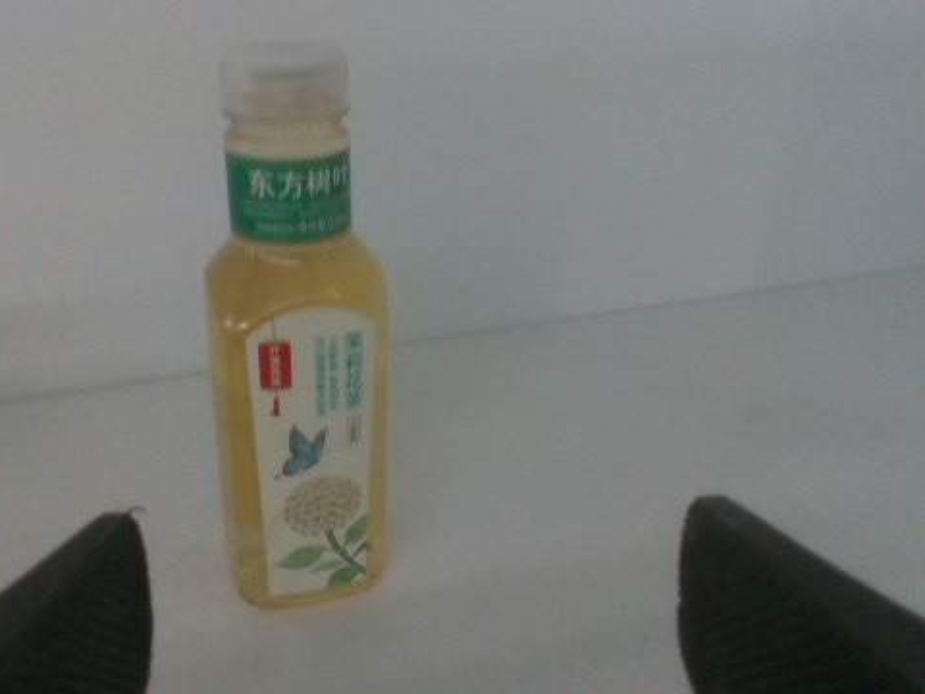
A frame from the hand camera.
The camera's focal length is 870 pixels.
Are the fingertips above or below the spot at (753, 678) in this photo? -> above
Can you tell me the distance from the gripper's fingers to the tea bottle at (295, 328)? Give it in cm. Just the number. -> 17.2
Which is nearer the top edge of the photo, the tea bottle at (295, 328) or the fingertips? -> the tea bottle at (295, 328)
